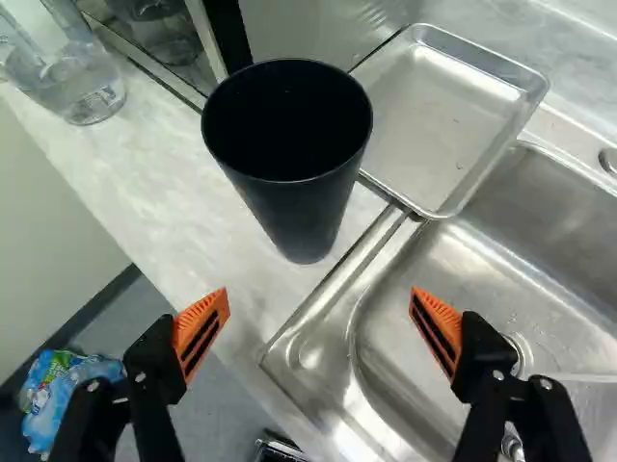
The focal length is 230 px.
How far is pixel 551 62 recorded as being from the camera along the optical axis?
1.066ft

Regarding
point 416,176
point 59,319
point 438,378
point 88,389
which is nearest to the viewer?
point 88,389

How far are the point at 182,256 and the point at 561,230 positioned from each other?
55.8 cm

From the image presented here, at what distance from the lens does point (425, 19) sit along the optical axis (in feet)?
1.256

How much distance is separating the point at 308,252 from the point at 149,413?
0.148 m

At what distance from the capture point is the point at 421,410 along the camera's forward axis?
0.378 metres

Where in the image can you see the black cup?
(306,207)

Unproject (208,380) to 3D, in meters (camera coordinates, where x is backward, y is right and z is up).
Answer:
(-0.854, -0.408, -0.530)

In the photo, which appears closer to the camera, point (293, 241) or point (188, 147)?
point (293, 241)

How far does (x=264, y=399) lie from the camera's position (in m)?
0.207

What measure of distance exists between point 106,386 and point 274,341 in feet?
0.472

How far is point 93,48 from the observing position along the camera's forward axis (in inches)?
10.76

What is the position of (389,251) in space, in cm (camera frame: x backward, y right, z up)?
(-26.3, 8.4, -1.3)

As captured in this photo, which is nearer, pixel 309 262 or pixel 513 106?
pixel 309 262

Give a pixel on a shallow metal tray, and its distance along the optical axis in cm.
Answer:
[434, 115], 32.9 cm

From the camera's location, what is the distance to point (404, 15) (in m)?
0.340

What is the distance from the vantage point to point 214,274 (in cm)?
25.8

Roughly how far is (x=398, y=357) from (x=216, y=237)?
0.367 m

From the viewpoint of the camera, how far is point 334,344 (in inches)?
9.26
